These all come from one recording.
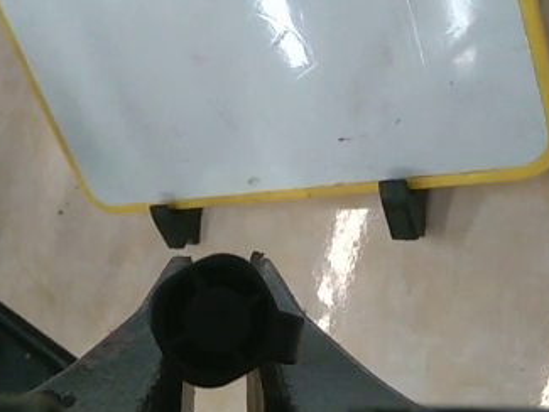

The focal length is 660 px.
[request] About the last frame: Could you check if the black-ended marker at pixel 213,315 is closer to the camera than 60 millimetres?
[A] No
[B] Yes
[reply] A
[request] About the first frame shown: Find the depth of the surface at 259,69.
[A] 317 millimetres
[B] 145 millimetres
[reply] A
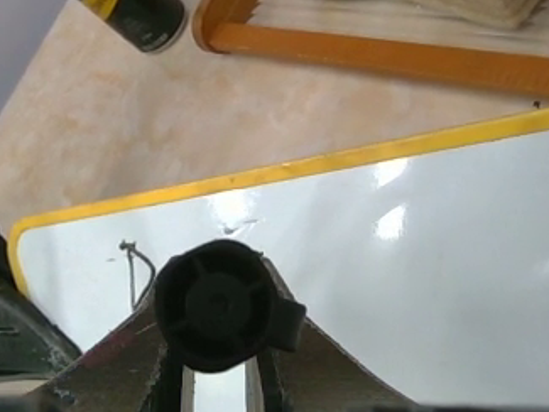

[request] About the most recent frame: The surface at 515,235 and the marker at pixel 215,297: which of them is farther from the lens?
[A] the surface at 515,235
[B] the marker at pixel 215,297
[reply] A
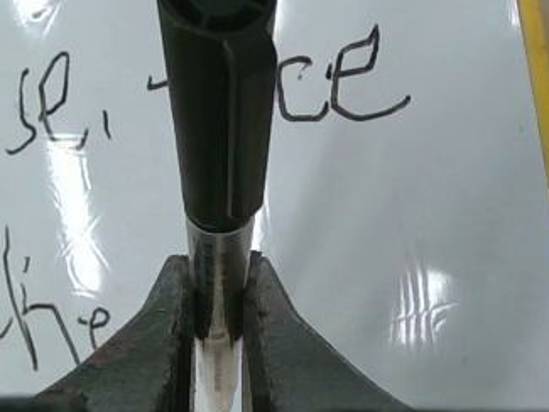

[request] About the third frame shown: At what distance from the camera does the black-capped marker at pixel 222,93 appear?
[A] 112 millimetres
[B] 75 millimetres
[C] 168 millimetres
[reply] B
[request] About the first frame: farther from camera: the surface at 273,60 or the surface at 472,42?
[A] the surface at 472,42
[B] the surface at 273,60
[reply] B
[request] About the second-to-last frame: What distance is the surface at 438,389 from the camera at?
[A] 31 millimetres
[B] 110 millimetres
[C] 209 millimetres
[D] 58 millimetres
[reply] C
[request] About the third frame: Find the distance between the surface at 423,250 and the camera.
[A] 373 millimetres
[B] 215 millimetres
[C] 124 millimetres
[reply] B
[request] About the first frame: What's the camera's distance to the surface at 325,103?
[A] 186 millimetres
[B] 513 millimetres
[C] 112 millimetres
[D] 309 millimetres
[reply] D
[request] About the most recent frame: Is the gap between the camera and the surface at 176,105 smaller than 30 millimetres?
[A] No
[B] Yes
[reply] A
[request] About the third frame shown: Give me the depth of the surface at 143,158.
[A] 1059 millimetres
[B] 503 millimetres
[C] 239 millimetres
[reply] C
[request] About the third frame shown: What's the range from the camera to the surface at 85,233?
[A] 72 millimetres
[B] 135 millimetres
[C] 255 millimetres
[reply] C
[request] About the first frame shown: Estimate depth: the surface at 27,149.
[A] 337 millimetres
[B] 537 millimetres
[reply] B
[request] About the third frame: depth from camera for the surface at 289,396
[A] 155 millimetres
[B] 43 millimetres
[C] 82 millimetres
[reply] C
